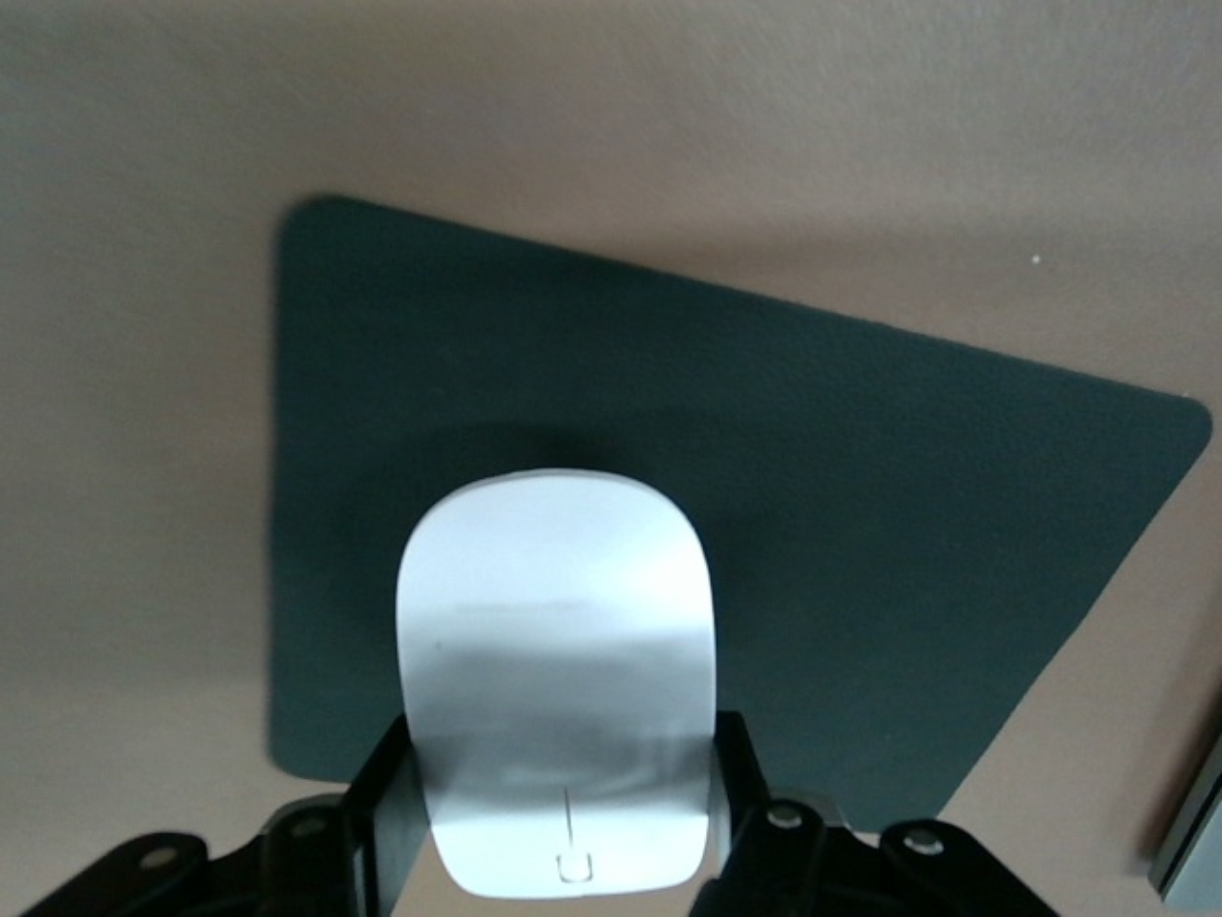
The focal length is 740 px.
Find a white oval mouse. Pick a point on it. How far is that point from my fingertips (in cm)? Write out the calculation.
Where the fingertips would meet: at (570, 746), depth ≈ 16.4 cm
White oval mouse: at (558, 669), depth ≈ 14.3 cm
Forward = object depth − fingertip depth = 14.3 − 16.4 = -2.1 cm
Right of the fingertips ≈ -0.1 cm
Down from the fingertips ≈ -2.3 cm
Distance = √(forward² + right² + down²) = √((-2.1)² + (-0.1)² + (-2.3)²) = 3.1 cm
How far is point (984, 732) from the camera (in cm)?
22.4
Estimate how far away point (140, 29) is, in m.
0.122
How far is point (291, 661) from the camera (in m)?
0.192
